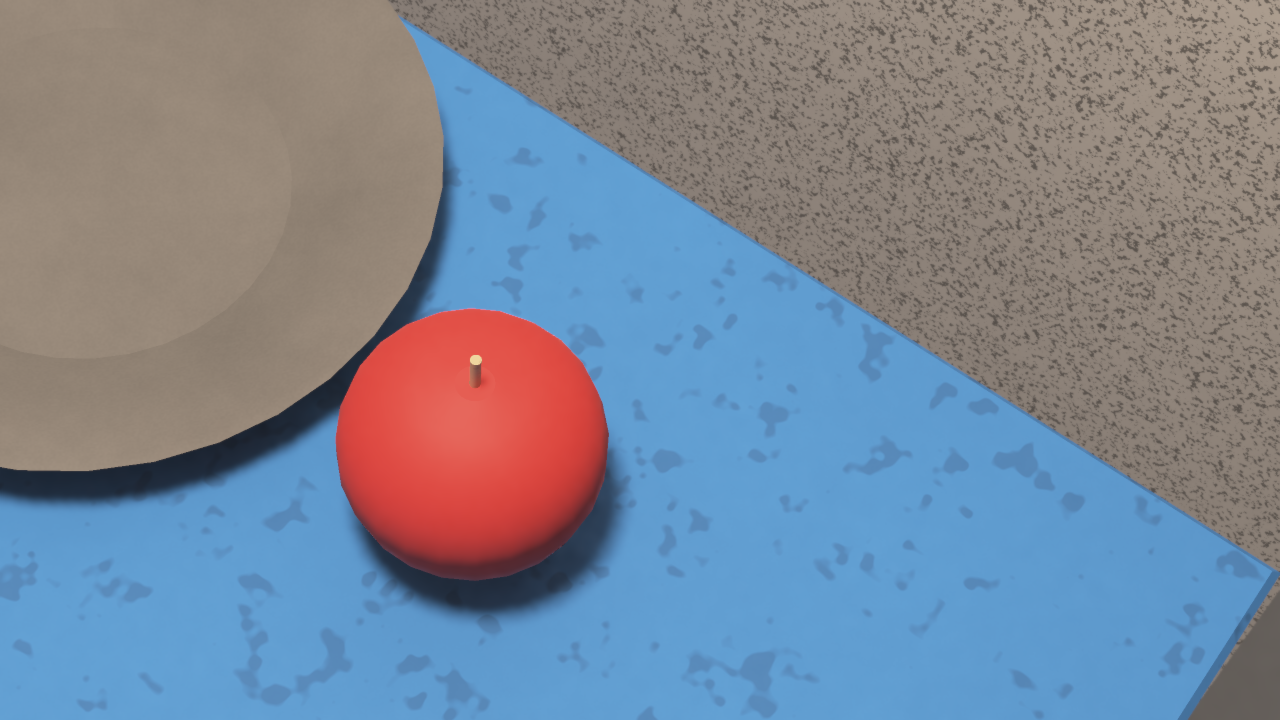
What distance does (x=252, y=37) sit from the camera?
637mm

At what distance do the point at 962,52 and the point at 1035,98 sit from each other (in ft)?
0.092

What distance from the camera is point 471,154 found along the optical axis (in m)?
0.634

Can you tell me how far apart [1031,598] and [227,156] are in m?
0.223

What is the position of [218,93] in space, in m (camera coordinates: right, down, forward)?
(-0.106, -0.067, 0.633)

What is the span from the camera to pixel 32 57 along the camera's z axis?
2.080 feet

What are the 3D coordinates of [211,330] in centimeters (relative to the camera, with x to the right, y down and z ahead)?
(-10.2, -0.7, 59.7)

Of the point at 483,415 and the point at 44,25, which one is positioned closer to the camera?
the point at 483,415

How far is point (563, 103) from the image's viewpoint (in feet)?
3.226

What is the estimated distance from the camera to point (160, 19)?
64.1 centimetres

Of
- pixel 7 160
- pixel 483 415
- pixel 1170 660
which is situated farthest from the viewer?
pixel 7 160

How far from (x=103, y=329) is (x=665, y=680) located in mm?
158

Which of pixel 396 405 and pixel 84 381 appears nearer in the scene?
pixel 396 405

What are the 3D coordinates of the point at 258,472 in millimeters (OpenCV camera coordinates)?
(-89, 26, 586)

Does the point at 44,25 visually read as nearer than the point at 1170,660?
No

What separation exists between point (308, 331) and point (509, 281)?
0.180ft

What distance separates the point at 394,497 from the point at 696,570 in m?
0.081

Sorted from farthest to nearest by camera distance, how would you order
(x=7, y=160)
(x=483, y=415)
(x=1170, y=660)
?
(x=7, y=160) > (x=1170, y=660) > (x=483, y=415)

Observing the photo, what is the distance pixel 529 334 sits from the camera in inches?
21.71

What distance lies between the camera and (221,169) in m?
0.622

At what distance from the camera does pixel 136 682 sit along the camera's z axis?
1.832 ft

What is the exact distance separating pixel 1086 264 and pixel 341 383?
13.36 inches

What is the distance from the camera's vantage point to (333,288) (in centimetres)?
59.7
